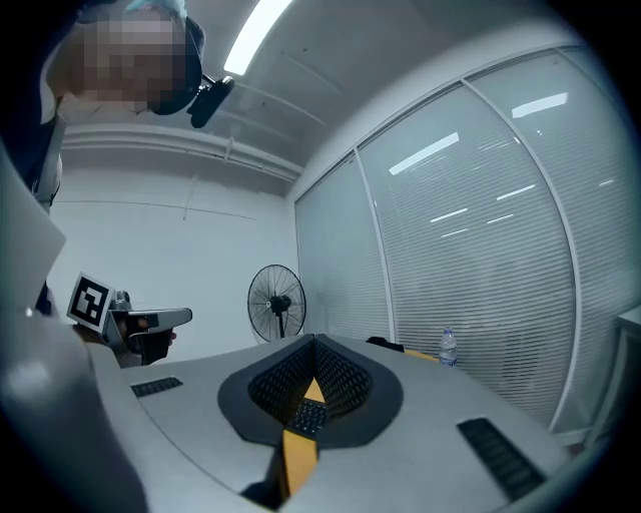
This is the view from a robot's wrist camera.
How far off is the spot at <288, 163> from whoever took this picture? A rough figure will do. -> 1.6 m
Estimate depth: the spot at <229, 329>. A rough figure will do. -> 1.2 m
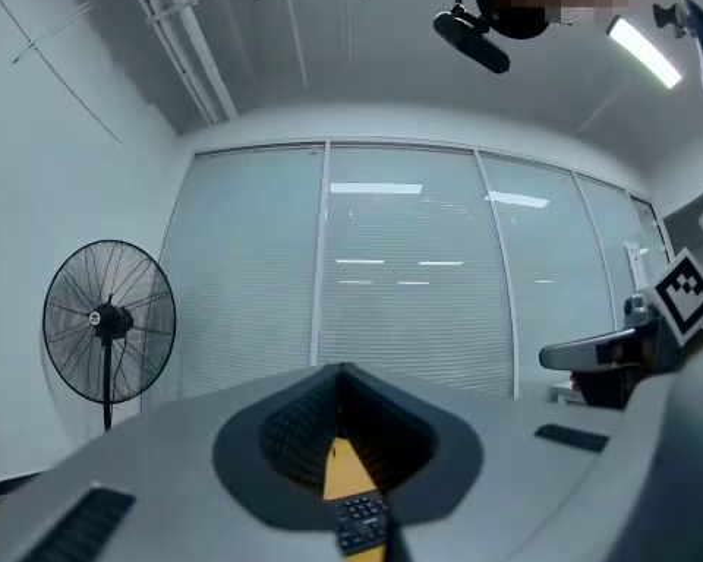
How far off is the spot at <287, 106> from whoever took this picture? A rough figure will do. -> 1.3 m
Estimate depth: the spot at <482, 207>. A rough figure will do. -> 1.2 m
